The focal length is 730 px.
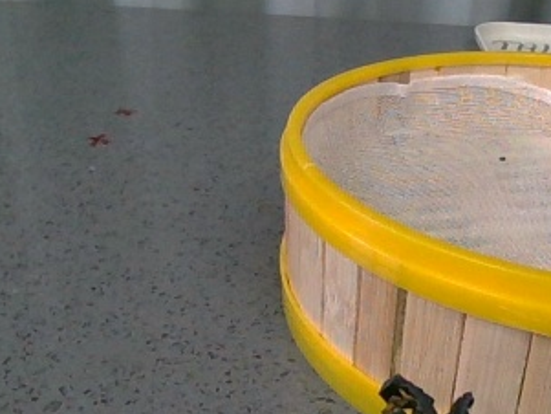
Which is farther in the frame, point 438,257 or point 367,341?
point 367,341

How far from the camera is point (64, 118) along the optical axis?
0.461m

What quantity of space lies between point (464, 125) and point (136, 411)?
0.200 m

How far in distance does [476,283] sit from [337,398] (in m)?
0.072

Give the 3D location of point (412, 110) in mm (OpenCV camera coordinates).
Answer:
(62, -43, 330)

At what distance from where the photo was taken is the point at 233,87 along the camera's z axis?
0.527 metres

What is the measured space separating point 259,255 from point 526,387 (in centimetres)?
15.0

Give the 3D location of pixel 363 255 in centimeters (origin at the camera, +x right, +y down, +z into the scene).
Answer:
(2.4, 1.3, 19.3)

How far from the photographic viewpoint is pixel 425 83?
33.3 cm

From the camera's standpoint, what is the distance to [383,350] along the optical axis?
20.0 centimetres

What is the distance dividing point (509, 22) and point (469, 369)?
23.72 inches

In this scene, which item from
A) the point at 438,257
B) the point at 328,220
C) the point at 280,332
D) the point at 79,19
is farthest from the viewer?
the point at 79,19

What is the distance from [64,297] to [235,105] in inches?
9.25

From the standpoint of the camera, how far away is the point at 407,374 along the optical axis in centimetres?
19.6

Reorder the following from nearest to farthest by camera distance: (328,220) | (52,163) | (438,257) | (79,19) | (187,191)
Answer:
1. (438,257)
2. (328,220)
3. (187,191)
4. (52,163)
5. (79,19)

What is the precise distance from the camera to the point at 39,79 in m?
0.535

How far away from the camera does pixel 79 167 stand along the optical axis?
393 millimetres

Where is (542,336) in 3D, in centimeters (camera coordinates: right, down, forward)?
(6.4, 3.1, 16.7)

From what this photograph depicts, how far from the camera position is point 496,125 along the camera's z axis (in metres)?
0.341

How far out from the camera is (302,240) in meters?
0.226

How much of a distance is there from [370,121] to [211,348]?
12.5cm

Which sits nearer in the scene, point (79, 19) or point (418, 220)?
point (418, 220)

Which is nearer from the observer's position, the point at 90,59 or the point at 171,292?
the point at 171,292
